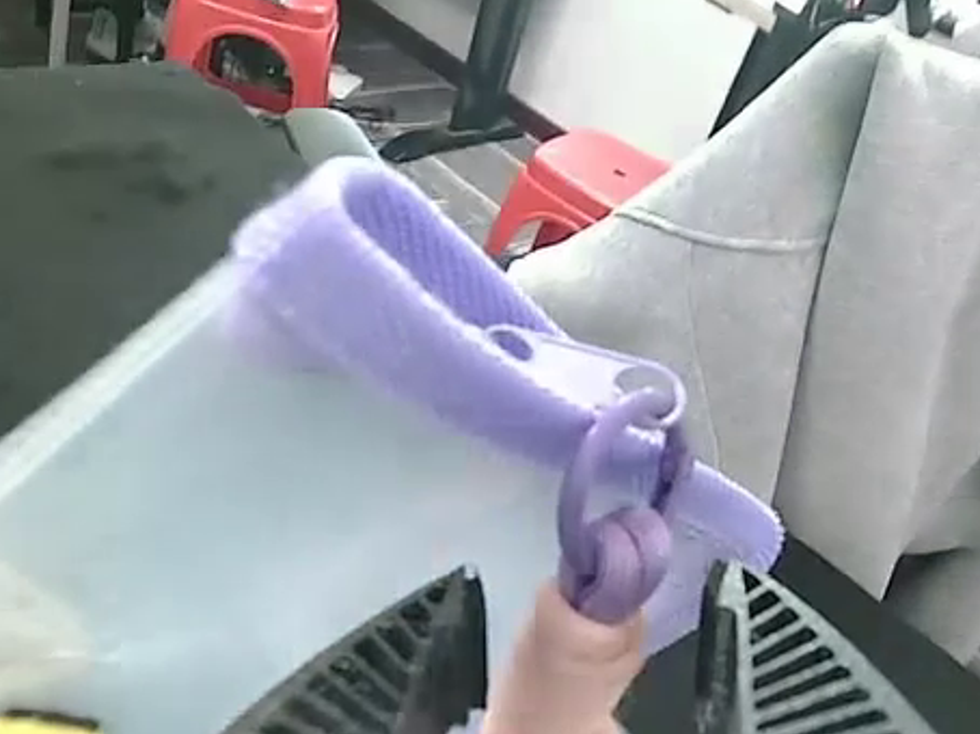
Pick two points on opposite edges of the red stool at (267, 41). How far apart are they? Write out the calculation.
Actual span ≈ 25.9 cm
Opposite edges: (166, 40), (333, 42)
Span in pixels = sqrt((333 - 166)^2 + (42 - 40)^2) = 167 px
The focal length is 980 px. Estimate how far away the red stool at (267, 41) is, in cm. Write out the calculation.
Distance = focal length * actual span / span in pixels = 980 * 25.9 / 167 = 152.0 cm
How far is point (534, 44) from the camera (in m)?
2.501
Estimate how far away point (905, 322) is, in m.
0.555
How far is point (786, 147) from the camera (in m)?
0.528
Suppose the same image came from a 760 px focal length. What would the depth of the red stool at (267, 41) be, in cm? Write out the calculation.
Distance = focal length * actual span / span in pixels = 760 * 25.9 / 167 = 117.9 cm
